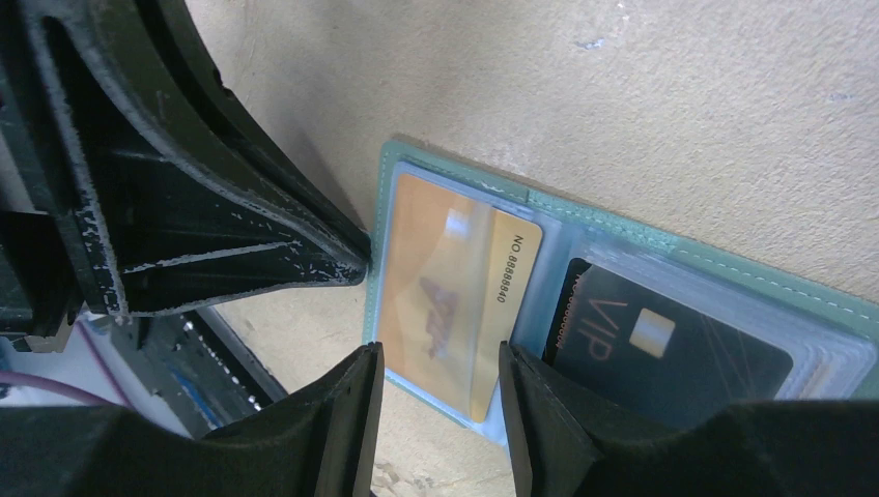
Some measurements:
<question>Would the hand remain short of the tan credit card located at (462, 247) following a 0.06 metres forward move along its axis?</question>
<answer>No.</answer>
